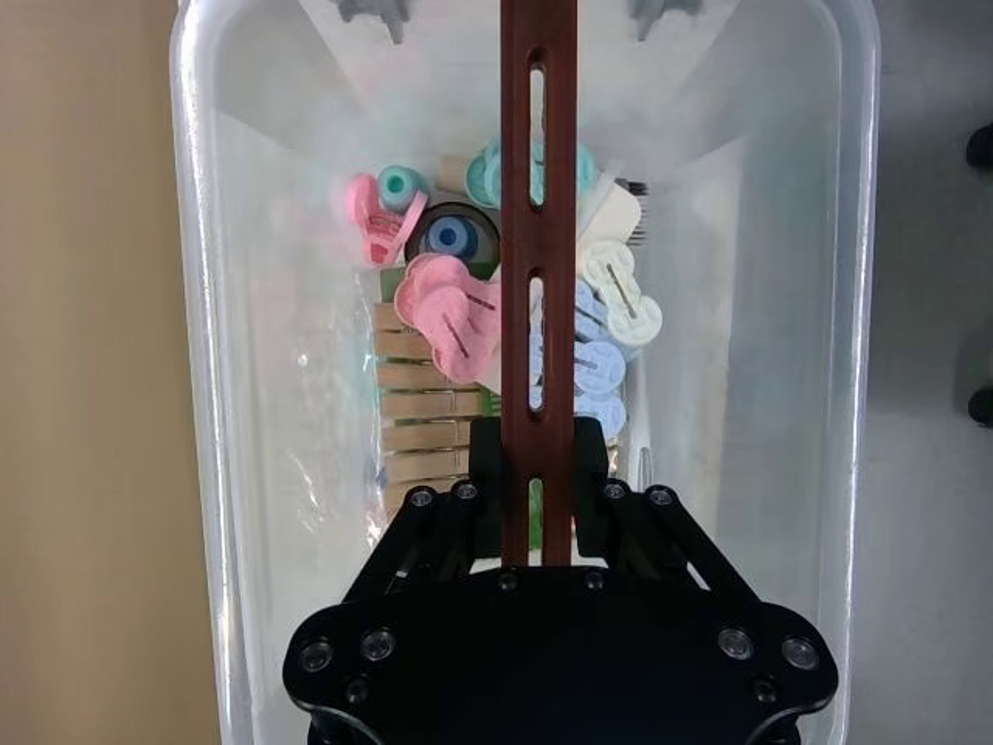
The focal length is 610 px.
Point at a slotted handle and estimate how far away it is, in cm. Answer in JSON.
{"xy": [540, 233], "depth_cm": 15.4}
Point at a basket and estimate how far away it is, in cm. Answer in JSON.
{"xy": [233, 388], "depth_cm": 20.5}
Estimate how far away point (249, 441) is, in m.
0.216
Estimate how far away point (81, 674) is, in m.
0.439
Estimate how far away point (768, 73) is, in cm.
20.4
